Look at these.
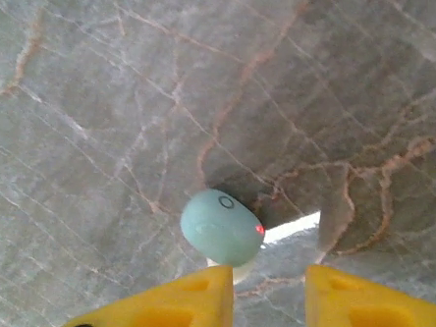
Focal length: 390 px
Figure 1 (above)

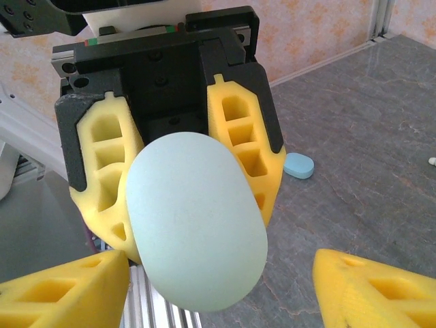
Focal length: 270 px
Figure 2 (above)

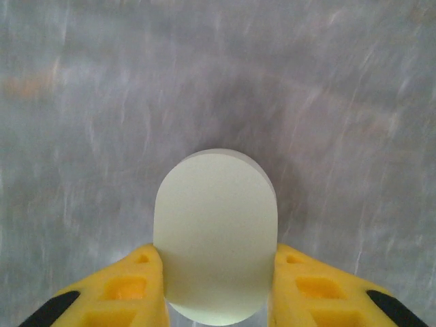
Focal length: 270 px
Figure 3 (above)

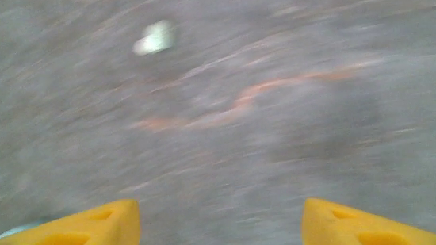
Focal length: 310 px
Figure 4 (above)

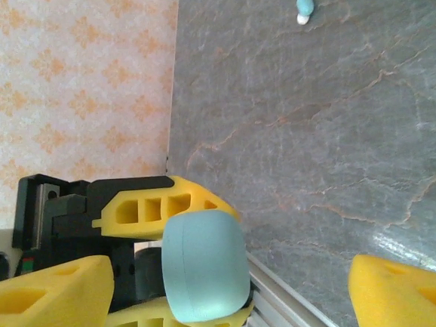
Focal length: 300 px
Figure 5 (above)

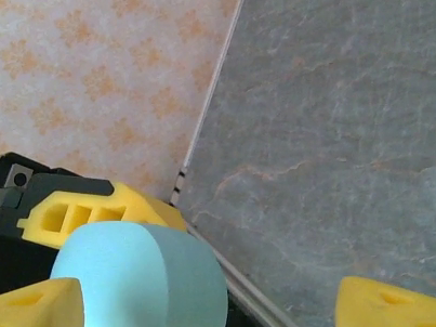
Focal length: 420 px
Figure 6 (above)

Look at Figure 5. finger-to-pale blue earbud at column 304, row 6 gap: 28.5 cm.
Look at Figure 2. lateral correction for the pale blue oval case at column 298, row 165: Right.
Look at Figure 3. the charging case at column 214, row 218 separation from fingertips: 2.2 cm.
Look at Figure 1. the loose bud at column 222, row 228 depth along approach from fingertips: 0.6 cm.
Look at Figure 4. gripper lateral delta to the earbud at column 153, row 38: Left by 4.9 cm.
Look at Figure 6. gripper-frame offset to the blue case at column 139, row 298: Left by 1.8 cm, down by 1.1 cm, forward by 1.0 cm.
